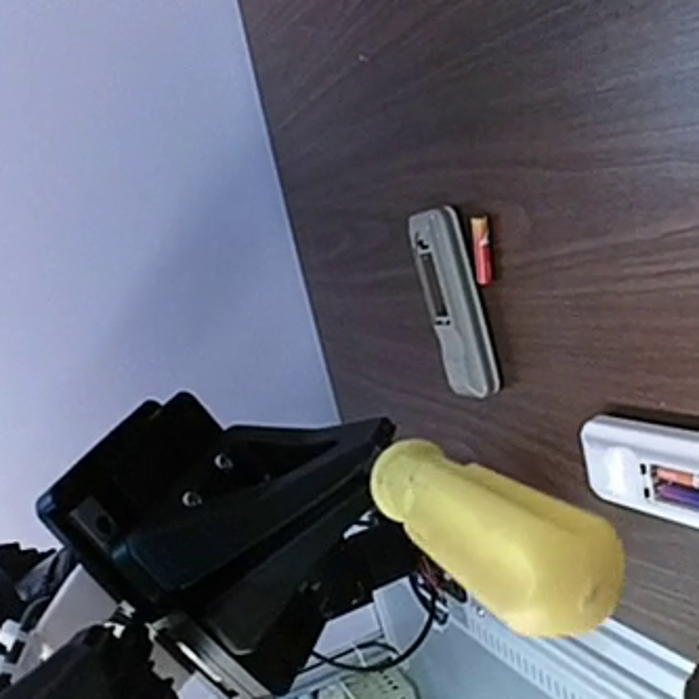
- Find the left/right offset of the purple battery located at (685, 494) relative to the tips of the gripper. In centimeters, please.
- 14.2 cm to the right
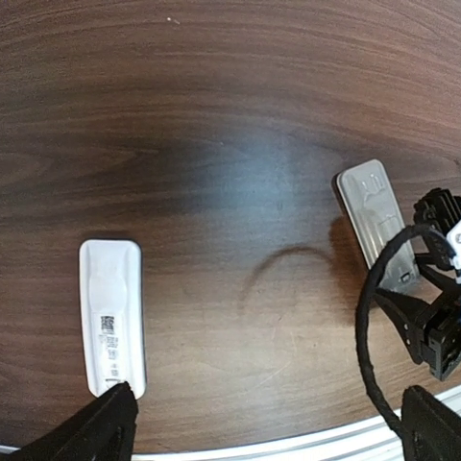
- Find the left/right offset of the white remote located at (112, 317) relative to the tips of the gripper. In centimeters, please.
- 11.8 cm to the left
